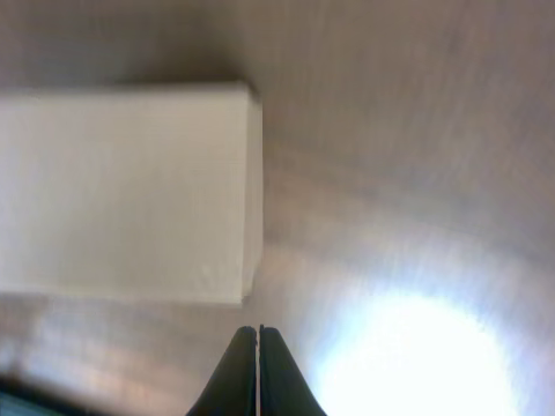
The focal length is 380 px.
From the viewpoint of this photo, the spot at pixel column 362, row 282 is 14in away.
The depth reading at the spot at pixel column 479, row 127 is 13in.
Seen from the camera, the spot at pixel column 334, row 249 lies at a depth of 14in.
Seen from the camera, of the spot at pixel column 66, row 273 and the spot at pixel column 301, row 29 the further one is the spot at pixel column 301, row 29.
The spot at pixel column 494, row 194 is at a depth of 13in.
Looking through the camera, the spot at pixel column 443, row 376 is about 15in away.
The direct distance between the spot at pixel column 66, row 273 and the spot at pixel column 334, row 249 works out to 9in.
